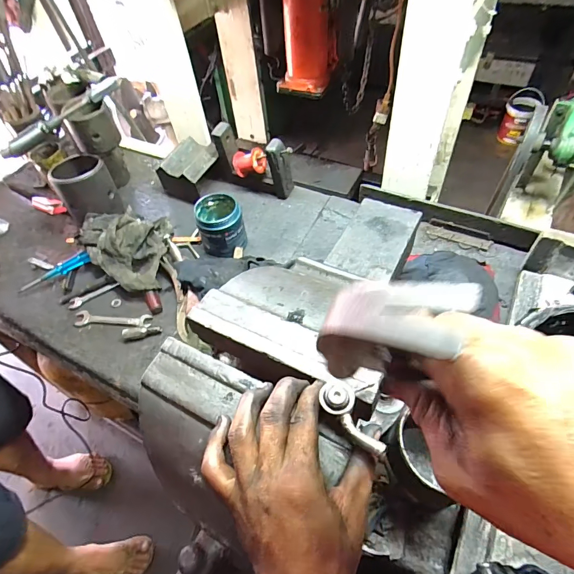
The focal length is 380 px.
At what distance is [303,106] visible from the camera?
2.42m

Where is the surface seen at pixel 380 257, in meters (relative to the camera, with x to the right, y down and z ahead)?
(0.138, -0.044, 0.560)

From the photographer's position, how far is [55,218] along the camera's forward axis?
924 millimetres

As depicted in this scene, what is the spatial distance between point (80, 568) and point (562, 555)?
136.7 cm

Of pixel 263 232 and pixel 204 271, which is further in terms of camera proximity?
pixel 263 232

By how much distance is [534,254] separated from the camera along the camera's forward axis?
663 millimetres

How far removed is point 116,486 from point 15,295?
87.6 centimetres

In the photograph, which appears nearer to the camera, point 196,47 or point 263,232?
point 263,232

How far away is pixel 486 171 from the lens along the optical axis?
208.8 centimetres

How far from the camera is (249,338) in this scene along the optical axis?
35.8 cm

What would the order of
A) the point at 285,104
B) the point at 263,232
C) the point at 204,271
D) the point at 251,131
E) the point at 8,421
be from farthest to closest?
1. the point at 285,104
2. the point at 251,131
3. the point at 8,421
4. the point at 263,232
5. the point at 204,271

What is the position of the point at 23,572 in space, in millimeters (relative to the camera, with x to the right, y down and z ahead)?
(-657, 712, 943)

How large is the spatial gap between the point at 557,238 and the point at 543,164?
0.48m

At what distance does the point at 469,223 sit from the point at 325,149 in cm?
187.9

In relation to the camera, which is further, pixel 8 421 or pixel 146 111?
pixel 146 111

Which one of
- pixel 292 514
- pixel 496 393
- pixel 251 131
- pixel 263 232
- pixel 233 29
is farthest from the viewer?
pixel 251 131

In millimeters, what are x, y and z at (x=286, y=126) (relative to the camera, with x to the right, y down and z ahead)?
(-5, -1087, 2556)

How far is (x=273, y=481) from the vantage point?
0.25 m

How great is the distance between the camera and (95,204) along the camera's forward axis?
2.646 ft

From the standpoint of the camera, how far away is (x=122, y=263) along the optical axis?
77.2 centimetres

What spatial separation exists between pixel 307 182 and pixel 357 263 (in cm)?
67.1

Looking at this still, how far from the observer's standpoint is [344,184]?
113.3 cm

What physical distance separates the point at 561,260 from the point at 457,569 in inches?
19.38
